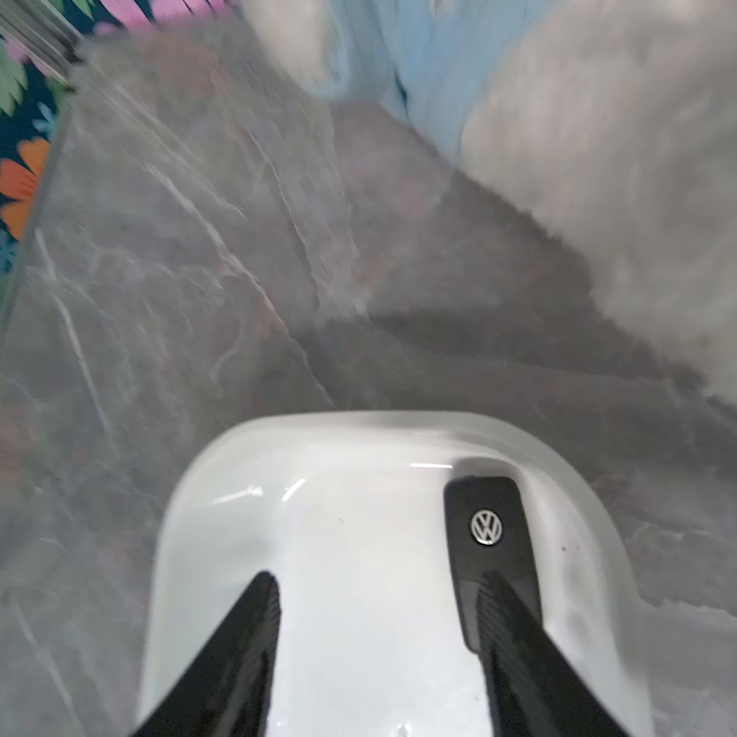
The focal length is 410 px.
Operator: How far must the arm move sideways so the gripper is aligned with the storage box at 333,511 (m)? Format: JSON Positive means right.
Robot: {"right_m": -0.014}
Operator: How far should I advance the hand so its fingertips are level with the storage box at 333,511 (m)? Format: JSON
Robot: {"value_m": 0.079}
